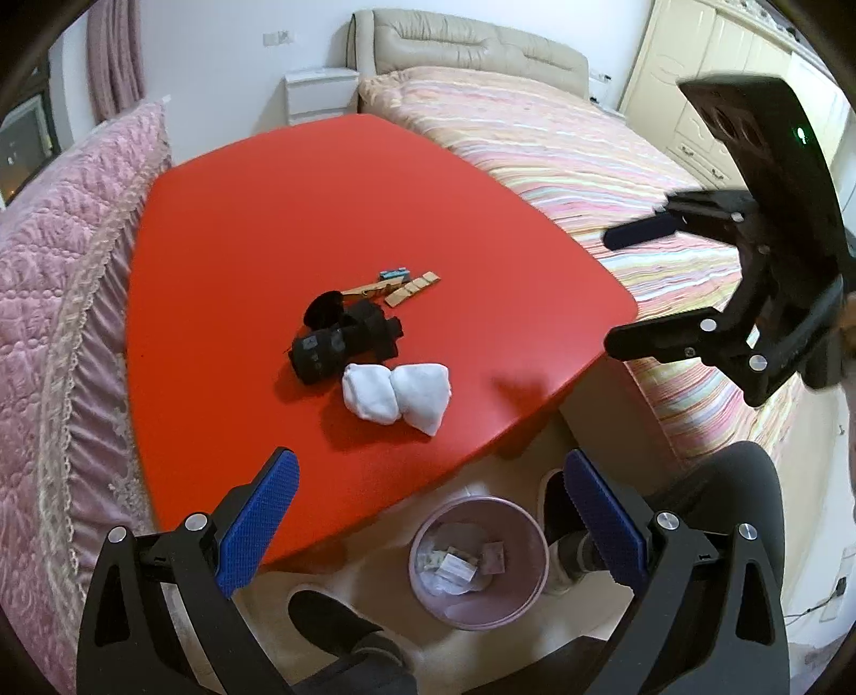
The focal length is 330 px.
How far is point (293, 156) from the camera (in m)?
0.440
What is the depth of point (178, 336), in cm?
23.6
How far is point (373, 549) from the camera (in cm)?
56.5
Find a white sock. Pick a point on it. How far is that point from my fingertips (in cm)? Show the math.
Where the fingertips would meet: pixel (431, 448), depth ≈ 13.1 cm
White sock: pixel (423, 392), depth ≈ 20.0 cm
Forward = object depth − fingertip depth = 20.0 − 13.1 = 6.9 cm
Right of the fingertips ≈ -0.5 cm
Down from the fingertips ≈ -1.7 cm
Distance = √(forward² + right² + down²) = √(6.9² + (-0.5)² + (-1.7)²) = 7.1 cm
